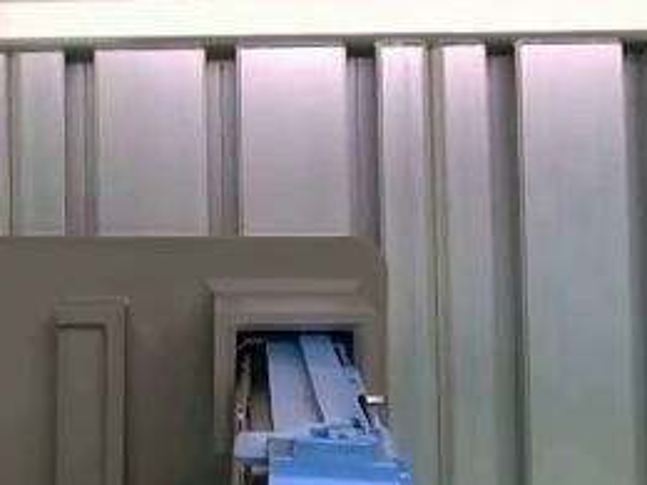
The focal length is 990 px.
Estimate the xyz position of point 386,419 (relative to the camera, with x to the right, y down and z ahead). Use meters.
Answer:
(0.017, 0.049, 0.284)

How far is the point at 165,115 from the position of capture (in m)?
0.272

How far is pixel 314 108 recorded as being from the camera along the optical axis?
0.276m

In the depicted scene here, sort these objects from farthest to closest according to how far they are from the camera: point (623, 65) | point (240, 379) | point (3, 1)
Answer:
point (623, 65)
point (3, 1)
point (240, 379)

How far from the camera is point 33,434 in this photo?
26.3 centimetres

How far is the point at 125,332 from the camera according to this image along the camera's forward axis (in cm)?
26.5

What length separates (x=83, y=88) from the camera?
270 millimetres

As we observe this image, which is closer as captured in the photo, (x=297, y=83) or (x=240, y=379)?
(x=240, y=379)

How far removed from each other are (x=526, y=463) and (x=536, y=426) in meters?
0.011

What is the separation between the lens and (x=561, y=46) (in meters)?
0.282

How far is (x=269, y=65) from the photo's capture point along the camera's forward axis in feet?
0.899

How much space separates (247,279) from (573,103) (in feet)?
0.347

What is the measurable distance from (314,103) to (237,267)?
0.167ft

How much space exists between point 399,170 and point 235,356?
0.077 metres

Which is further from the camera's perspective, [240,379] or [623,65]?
[623,65]

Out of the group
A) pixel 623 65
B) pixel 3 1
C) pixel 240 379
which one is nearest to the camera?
pixel 240 379

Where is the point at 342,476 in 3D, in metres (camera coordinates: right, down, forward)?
(0.002, 0.031, 0.136)

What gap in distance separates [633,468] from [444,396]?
0.058 meters

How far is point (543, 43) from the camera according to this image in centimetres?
28.2

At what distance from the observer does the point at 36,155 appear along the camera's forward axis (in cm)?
26.9

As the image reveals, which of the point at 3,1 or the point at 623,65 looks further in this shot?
the point at 623,65

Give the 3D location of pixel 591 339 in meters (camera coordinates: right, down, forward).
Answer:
(0.076, 0.027, 0.290)

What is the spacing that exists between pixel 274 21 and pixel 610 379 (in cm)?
14.0
